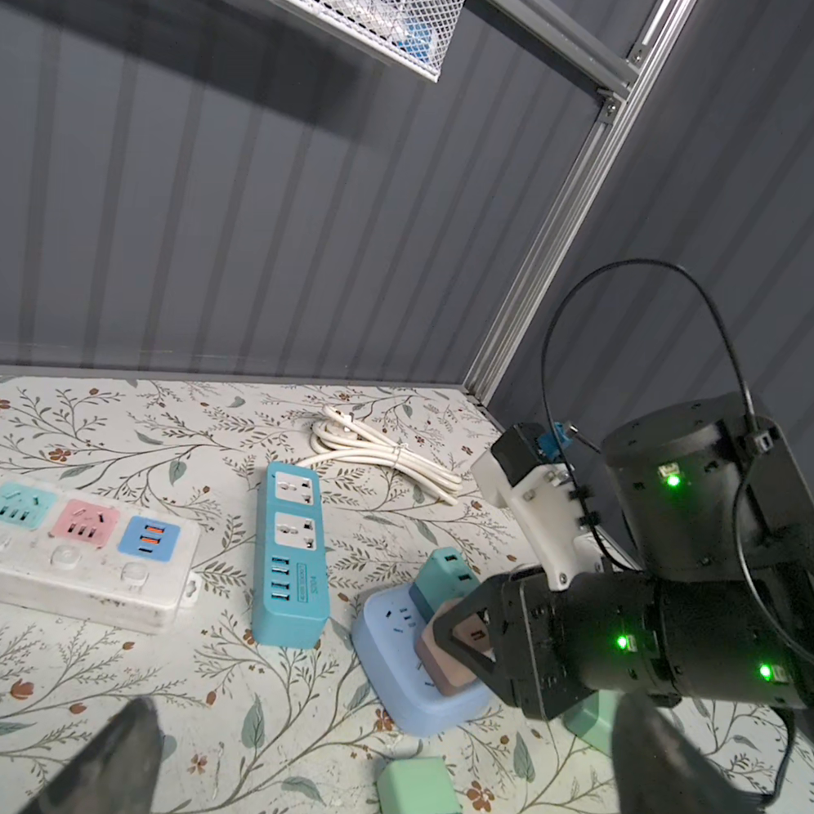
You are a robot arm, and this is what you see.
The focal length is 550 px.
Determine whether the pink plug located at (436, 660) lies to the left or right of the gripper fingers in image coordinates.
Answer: right
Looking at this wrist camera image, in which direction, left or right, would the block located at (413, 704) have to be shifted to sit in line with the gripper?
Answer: left
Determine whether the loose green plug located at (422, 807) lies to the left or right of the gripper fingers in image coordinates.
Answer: right
